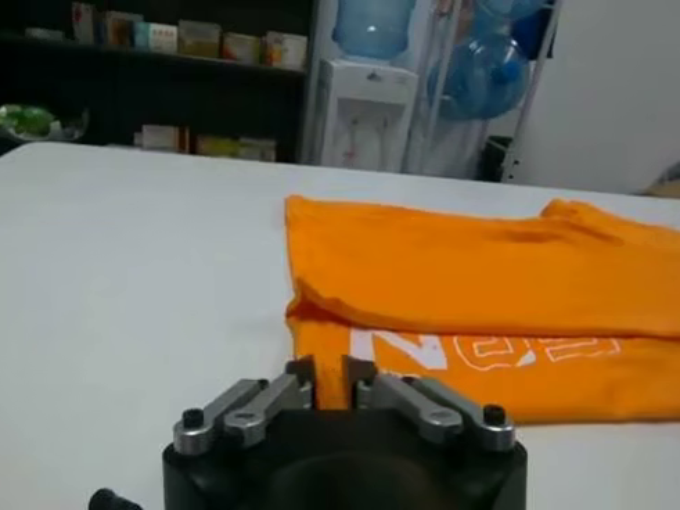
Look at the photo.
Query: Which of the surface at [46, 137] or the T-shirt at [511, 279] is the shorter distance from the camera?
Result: the T-shirt at [511, 279]
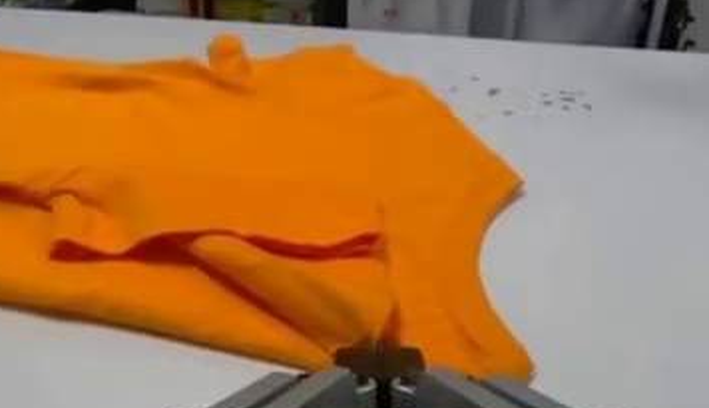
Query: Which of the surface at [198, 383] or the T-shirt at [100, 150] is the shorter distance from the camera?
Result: the surface at [198, 383]
